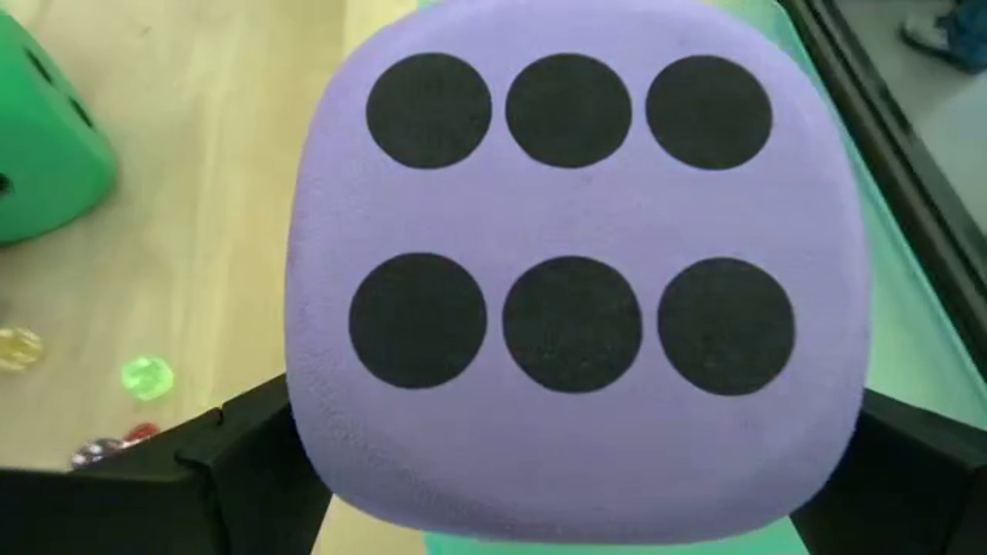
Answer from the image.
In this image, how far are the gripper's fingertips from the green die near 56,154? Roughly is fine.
About 25 centimeters from the green die near 56,154.
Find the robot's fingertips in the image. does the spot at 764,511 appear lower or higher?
The spot at 764,511 is lower in the image.
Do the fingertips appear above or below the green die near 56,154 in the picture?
The fingertips appear below the green die near 56,154 in the picture.
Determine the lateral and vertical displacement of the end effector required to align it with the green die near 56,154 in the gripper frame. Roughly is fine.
Shift 21 centimeters left and 3 centimeters up.
